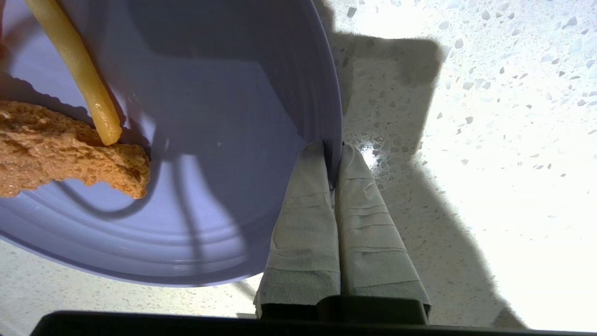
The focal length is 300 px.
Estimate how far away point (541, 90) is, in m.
0.12
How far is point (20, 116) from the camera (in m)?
0.13
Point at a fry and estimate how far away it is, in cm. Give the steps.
Position in the image: (79, 70)
Opposite edges: (69, 72), (92, 59)
Apparent span = √((92 - 69)² + (72 - 59)²) = 26 px
Actual span ≈ 1.0 cm
Distance from the camera = focal length · actual span / apparent span = 300 · 1.0 / 26 = 11.5 cm
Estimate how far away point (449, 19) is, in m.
0.11
